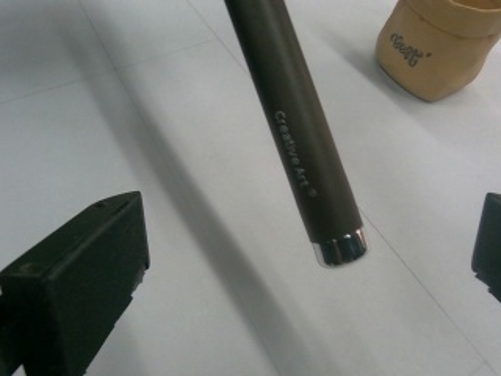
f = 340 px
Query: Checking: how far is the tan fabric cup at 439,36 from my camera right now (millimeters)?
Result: about 233mm
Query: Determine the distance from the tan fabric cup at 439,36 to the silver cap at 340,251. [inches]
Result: about 7.9in
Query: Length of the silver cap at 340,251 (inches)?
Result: about 0.6in
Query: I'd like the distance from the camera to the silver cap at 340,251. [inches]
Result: about 4.1in
